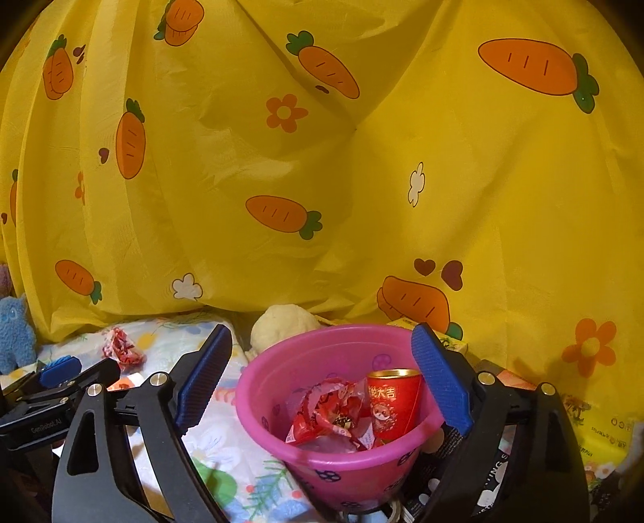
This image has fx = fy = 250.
Input: The red paper cup at pixel (392, 403) is how far from the crumpled red wrapper at pixel (328, 414)? Measure in inches.
Output: 2.9 inches
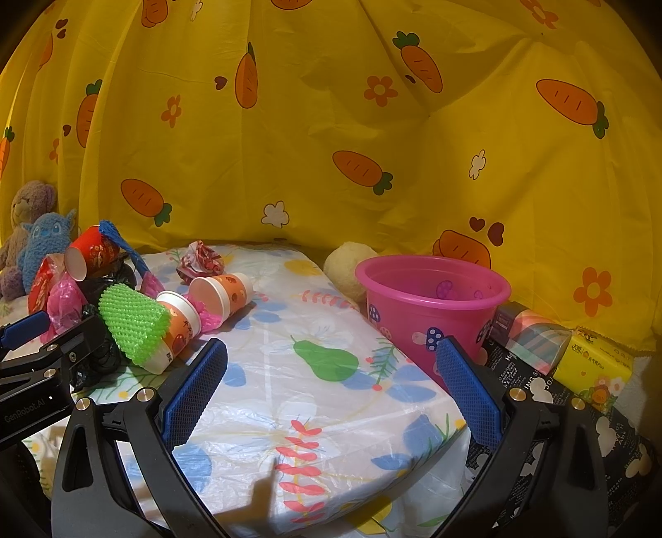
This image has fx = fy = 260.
Input: The spot at pixel (280, 335) is how far from the pink bucket at pixel (430, 304)? Measure in inches.
Output: 7.5 inches
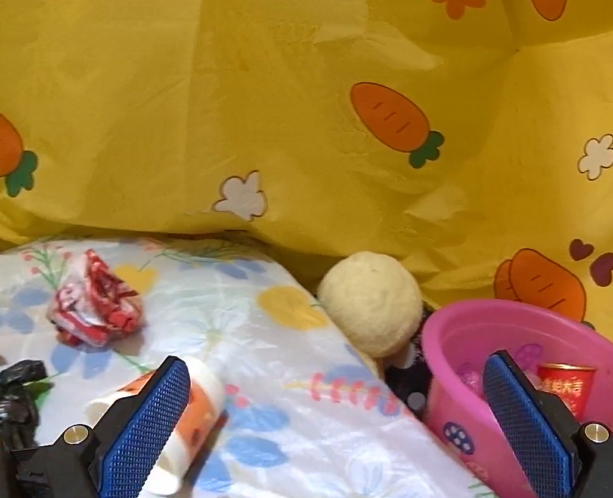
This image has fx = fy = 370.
Input: The yellow carrot-print sheet at pixel (341, 86) is how far from the floral cloth at pixel (280, 451)? Measure in inches.
Output: 17.3 inches
